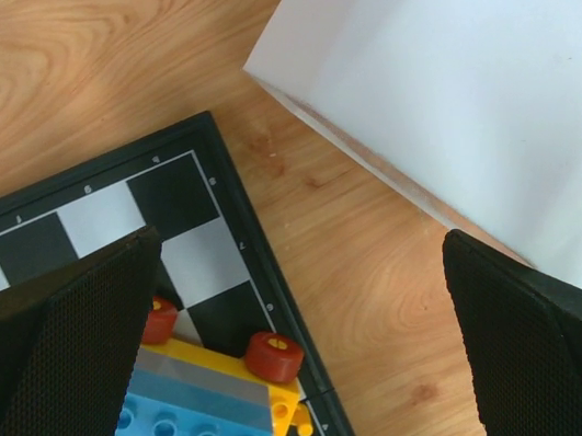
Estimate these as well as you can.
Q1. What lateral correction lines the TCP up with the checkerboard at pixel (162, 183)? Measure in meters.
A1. 0.069 m left.

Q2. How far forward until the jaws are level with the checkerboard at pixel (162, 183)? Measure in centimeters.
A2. 6.4 cm.

